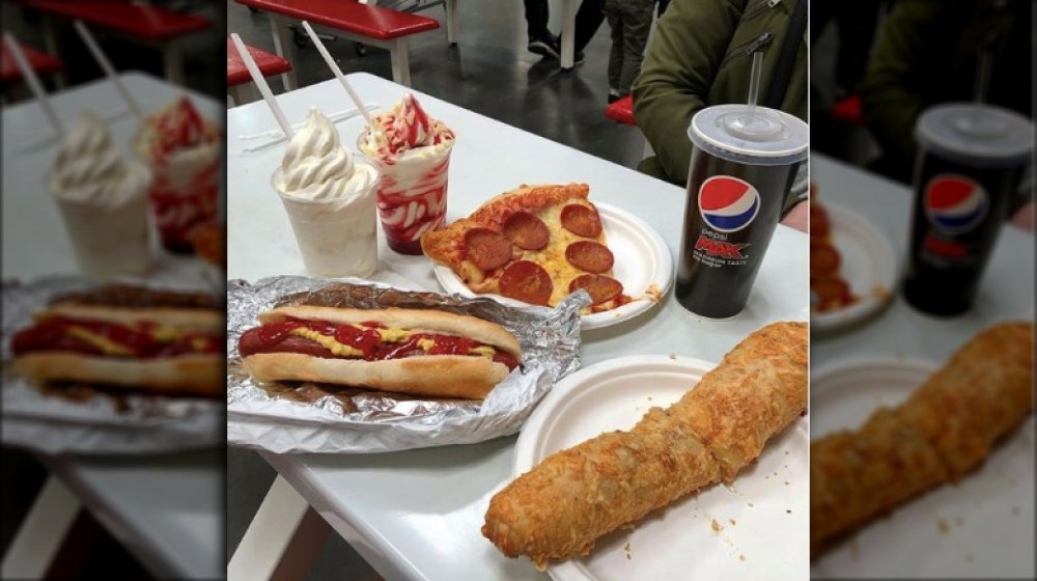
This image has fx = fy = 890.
How much does the hot dog bun @ (404, 322) measure along its longest side? (in millimetres)
186 millimeters
Which one's further back, the white paper plate @ (626, 270) or the browned pastry crust @ (656, 453)?
the white paper plate
please estimate depth for the hot dog bun @ (404, 322)
(in millimetres)
644 millimeters
What's the physical length of the soda cup @ (734, 202)? (in millimetres)
146 millimeters
